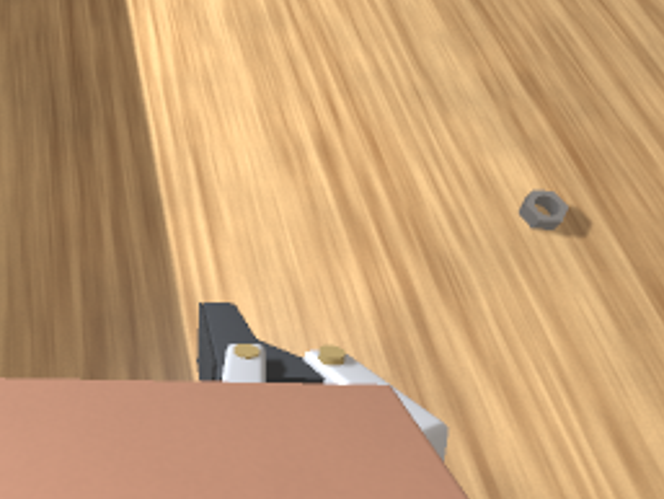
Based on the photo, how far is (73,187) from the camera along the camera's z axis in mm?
230

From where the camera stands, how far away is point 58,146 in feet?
0.775

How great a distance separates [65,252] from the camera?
21.8 centimetres

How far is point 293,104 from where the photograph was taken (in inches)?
10.57

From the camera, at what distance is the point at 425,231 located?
25.4 centimetres

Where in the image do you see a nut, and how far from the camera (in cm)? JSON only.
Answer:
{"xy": [549, 205], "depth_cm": 26.6}

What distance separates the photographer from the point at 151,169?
9.48 inches

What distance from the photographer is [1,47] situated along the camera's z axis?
252mm
